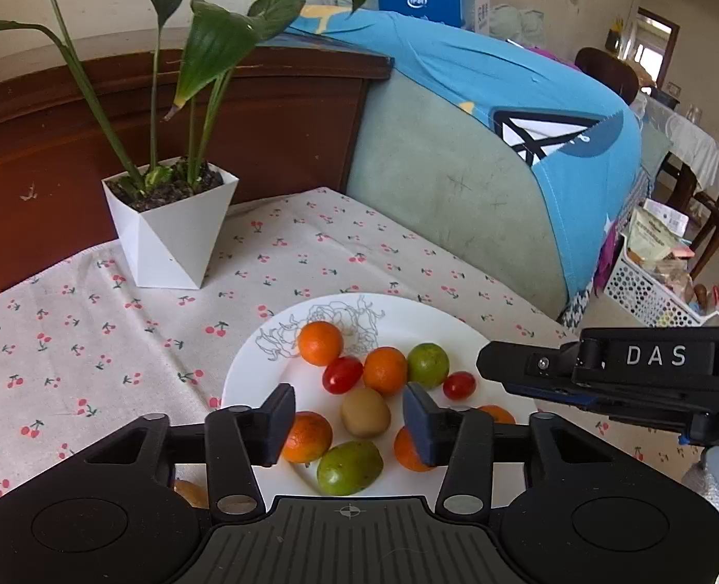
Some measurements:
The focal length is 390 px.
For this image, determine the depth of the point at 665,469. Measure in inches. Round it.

9 inches.

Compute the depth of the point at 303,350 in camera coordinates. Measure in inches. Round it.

9 inches.

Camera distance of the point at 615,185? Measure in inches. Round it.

12 inches.

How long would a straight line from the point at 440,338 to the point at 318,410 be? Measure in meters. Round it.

0.11 meters.

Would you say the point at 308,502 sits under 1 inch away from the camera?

Nope.

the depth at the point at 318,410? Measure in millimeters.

226 millimeters.

